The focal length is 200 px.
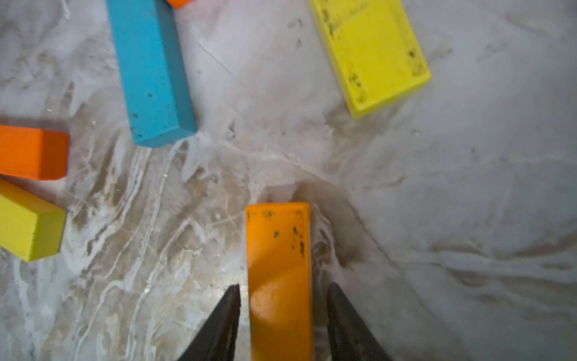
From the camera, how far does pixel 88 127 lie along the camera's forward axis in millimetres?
129

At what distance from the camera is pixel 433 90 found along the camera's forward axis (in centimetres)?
8.6

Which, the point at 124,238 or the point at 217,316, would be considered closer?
the point at 217,316

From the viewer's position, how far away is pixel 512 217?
0.08 metres

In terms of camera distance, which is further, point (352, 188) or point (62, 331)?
point (62, 331)

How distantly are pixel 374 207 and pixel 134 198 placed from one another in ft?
0.44

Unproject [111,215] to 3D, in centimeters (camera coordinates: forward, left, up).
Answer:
(12.5, 10.7, -2.1)

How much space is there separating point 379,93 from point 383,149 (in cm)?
2.4

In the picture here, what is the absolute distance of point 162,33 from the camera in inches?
3.95

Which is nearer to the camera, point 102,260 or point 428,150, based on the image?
point 428,150

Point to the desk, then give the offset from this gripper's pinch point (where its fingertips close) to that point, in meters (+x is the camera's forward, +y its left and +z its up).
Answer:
(468, 187), offset (-0.011, -0.076, 0.047)

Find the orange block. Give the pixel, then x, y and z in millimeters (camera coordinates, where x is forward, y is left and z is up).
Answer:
(278, 250), at (83, 2, -27)

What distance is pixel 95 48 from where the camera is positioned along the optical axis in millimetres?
127

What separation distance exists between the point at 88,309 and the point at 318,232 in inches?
6.18

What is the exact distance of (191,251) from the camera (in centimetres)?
11.3

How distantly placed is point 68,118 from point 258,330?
0.556 ft

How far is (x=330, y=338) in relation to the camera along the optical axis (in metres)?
0.09

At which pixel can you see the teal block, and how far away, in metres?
(149, 71), 0.100 metres

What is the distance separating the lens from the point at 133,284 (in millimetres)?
122

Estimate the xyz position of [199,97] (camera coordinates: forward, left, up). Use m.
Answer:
(0.111, 0.047, 0.041)
